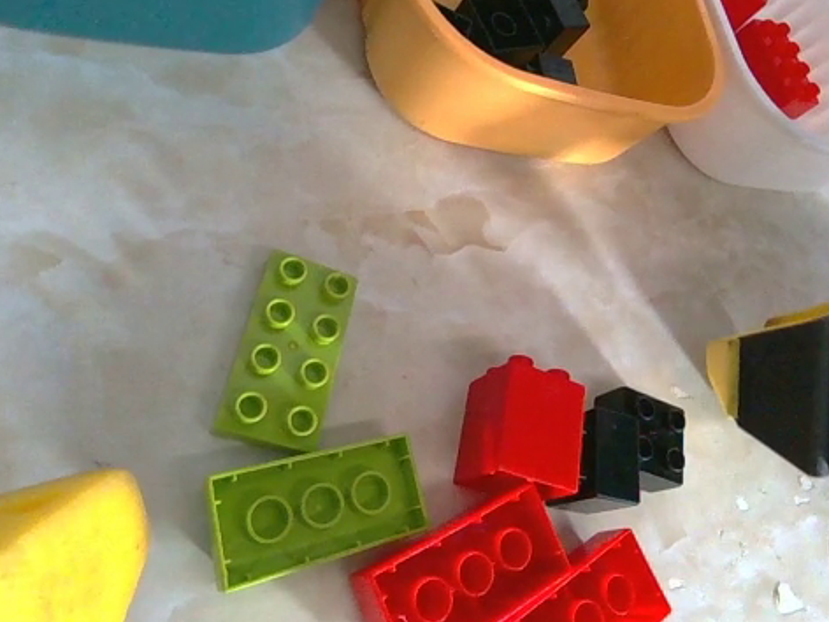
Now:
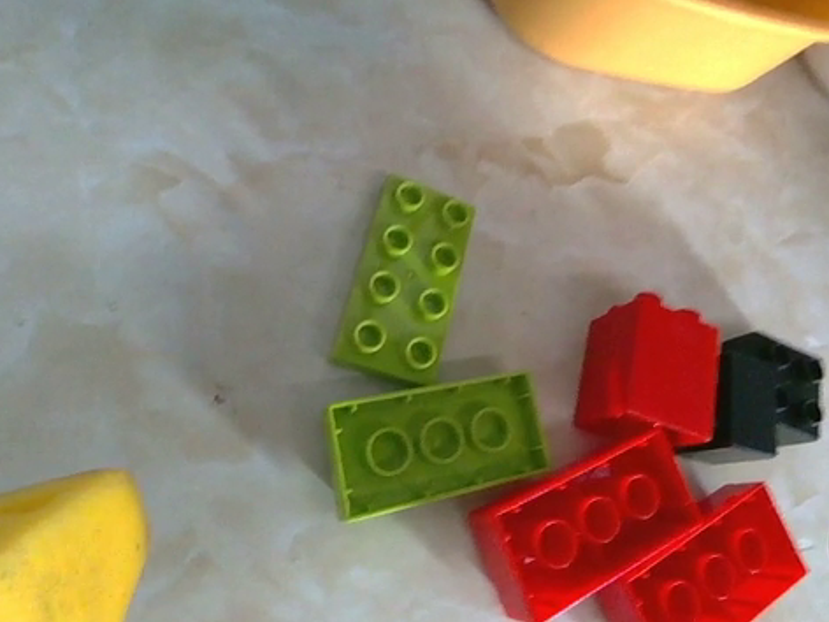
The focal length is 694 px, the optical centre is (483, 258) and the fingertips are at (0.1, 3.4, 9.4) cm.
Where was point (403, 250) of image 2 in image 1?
[286, 322]
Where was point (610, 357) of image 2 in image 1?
[485, 417]
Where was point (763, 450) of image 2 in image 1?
[626, 499]
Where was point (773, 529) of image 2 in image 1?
[640, 572]
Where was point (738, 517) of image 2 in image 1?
[606, 563]
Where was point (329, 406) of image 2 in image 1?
[209, 478]
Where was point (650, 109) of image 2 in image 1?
[527, 181]
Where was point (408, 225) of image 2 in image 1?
[290, 298]
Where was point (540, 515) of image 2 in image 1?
[416, 573]
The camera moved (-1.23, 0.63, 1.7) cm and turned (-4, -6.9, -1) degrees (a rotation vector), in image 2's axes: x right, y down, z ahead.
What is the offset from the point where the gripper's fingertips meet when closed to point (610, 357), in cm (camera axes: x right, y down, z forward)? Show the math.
In image 1: (485, 417)
Lens distortion: small
Without the rotation = (485, 417) rotated by (4, 6.9, 1) degrees = (566, 368)
Disparity in x = 566 - 610 = -44 px
Pixels from centre = 566 - 483 = 83 px
Depth = (focal length * move right - pixels from centre * move ahead) / disparity = (694 * (-1.23) - 83 * 1.7) / (-44) = (-853.62 - 141.1) / (-44) = -994.72 / (-44) = 22.6 cm
Right of the camera = (x - centre x) * depth / focal length = (610 - 483) * 22.6 / 694 = 4.1 cm
Down from the camera = (y - centre y) * depth / focal length = (357 - 258) * 22.6 / 694 = 3.2 cm
Offset = (right, down, depth) - fingertips = (4.1, 3.2, 22.6) - (0.1, 3.4, 9.4) = (4.0, -0.2, 13.2) cm
Between the fingers? no
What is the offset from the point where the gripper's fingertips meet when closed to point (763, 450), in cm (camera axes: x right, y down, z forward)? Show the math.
In image 1: (626, 499)
Lens distortion: small
Without the rotation = (626, 499) rotated by (4, 6.9, 1) degrees = (708, 456)
Disparity in x = 708 - 763 = -55 px
Pixels from centre = 708 - 483 = 225 px
Depth = (focal length * move right - pixels from centre * move ahead) / disparity = (694 * (-1.23) - 225 * 1.7) / (-55) = (-853.62 - 382.5) / (-55) = -1236.12 / (-55) = 22.5 cm
Right of the camera = (x - centre x) * depth / focal length = (763 - 483) * 22.5 / 694 = 9.1 cm
Down from the camera = (y - centre y) * depth / focal length = (450 - 258) * 22.5 / 694 = 6.2 cm
Offset = (right, down, depth) - fingertips = (9.1, 6.2, 22.5) - (0.1, 3.4, 9.4) = (9.0, 2.8, 13.1) cm
Between the fingers? no
